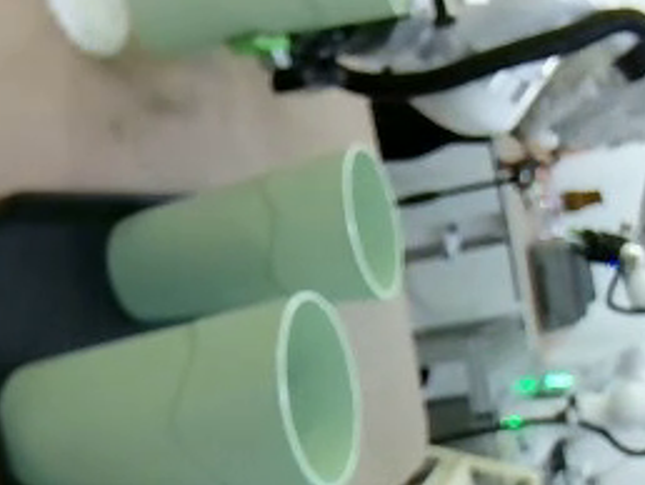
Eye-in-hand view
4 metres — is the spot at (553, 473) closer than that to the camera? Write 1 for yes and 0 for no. 1
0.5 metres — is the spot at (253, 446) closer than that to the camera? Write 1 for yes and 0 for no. 1
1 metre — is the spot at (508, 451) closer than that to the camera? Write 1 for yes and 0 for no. 0
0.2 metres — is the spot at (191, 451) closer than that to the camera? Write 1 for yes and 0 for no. 0
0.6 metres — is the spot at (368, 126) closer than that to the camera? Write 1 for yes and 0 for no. 0
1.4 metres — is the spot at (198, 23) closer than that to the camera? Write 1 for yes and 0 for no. 1
